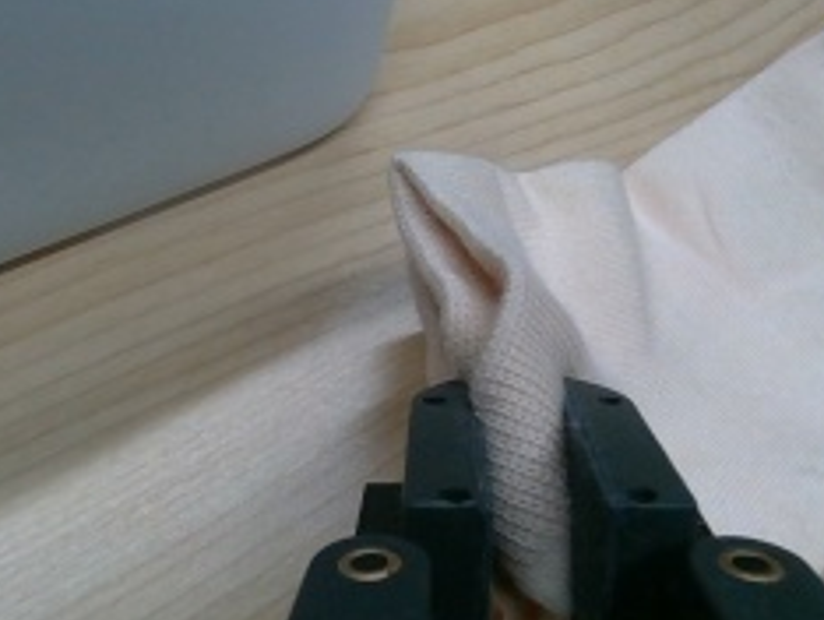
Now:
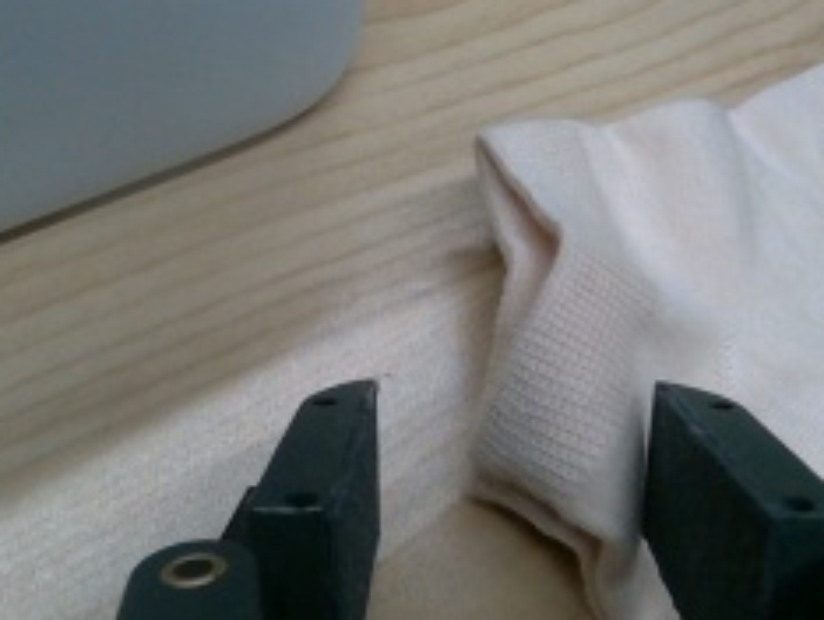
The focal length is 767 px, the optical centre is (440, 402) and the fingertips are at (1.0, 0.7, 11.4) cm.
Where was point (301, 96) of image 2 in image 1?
[332, 117]
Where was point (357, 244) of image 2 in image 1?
[384, 243]
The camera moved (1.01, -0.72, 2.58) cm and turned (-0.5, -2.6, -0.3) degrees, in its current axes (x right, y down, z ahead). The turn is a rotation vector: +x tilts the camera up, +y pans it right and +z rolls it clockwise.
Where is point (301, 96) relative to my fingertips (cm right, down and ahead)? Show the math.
In image 1: (332, 117)
Lens distortion: small
With the camera's turn undone = (332, 117) rotated by (0.5, 2.6, 0.3) degrees = (369, 110)
Shift in x = 369 − 301 = 68 px
Pixels from centre = 369 − 440 = -71 px
Depth = (focal length × move right − pixels from centre × move ahead) ÷ shift = (767 × 1.01 − (-71) × 2.58) ÷ 68 = (774.67 − (-183.18)) ÷ 68 = 957.85 ÷ 68 = 14.1 cm
Right of the camera = (x − centre x) × depth ÷ focal length = (301 − 440) × 14.1 ÷ 767 = -2.6 cm
Down from the camera = (y − centre y) × depth ÷ focal length = (96 − 402) × 14.1 ÷ 767 = -5.6 cm
Offset = (right, down, depth) − fingertips = (-2.6, -5.6, 14.1) − (1.0, 0.7, 11.4) = (-3.6, -6.3, 2.7) cm
If I closed now, would that point be between the fingertips? no
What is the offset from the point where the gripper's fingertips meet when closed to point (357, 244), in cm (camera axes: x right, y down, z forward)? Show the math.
In image 1: (384, 243)
Lens distortion: small
With the camera's turn undone = (384, 243) rotated by (0.5, 2.6, 0.3) degrees = (420, 236)
Shift in x = 420 − 357 = 63 px
Pixels from centre = 420 − 440 = -20 px
Depth = (focal length × move right − pixels from centre × move ahead) ÷ shift = (767 × 1.01 − (-20) × 2.58) ÷ 63 = (774.67 − (-51.6)) ÷ 63 = 826.27 ÷ 63 = 13.1 cm
Right of the camera = (x − centre x) × depth ÷ focal length = (357 − 440) × 13.1 ÷ 767 = -1.4 cm
Down from the camera = (y − centre y) × depth ÷ focal length = (244 − 402) × 13.1 ÷ 767 = -2.7 cm
Offset = (right, down, depth) − fingertips = (-1.4, -2.7, 13.1) − (1.0, 0.7, 11.4) = (-2.4, -3.4, 1.7) cm
If I closed now, would that point be between the fingertips? no
